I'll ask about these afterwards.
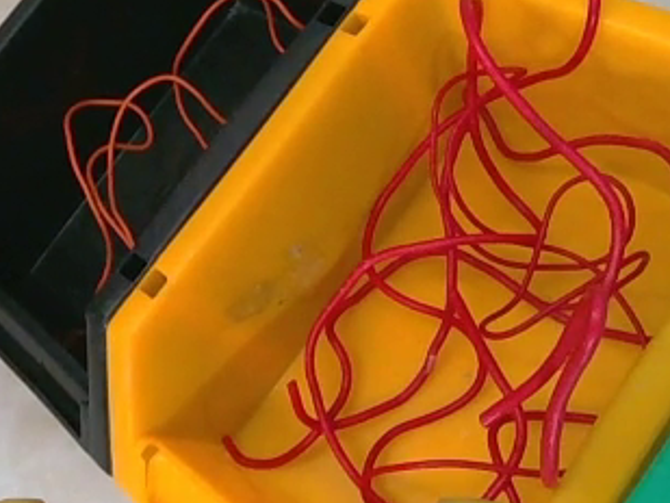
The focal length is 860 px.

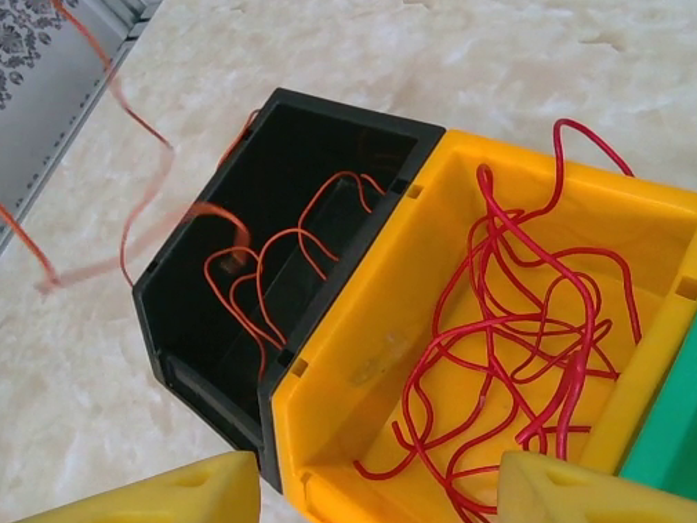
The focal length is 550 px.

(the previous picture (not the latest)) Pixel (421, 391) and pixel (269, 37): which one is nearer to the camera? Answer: For pixel (421, 391) versus pixel (269, 37), closer to the camera is pixel (421, 391).
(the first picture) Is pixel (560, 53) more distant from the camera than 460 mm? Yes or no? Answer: no
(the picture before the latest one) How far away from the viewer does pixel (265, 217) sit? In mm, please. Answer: Seen from the camera, pixel (265, 217) lies at a depth of 231 mm.
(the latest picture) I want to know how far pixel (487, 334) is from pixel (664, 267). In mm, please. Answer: Measured point to point, pixel (487, 334) and pixel (664, 267) are 79 mm apart.
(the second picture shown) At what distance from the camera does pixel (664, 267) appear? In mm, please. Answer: The scene depth at pixel (664, 267) is 212 mm.
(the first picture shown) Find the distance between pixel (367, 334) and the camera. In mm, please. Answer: Along the camera's viewing axis, pixel (367, 334) is 277 mm out.
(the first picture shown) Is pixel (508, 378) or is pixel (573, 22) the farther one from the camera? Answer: Comparing how far pixel (508, 378) and pixel (573, 22) are from the camera, the farther is pixel (508, 378).
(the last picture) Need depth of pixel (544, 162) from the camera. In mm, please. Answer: The camera sees pixel (544, 162) at a depth of 213 mm.
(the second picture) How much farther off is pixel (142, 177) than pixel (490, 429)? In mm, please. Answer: The depth of pixel (142, 177) exceeds that of pixel (490, 429) by 243 mm.
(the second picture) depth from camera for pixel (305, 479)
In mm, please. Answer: Pixel (305, 479) has a depth from the camera of 230 mm.
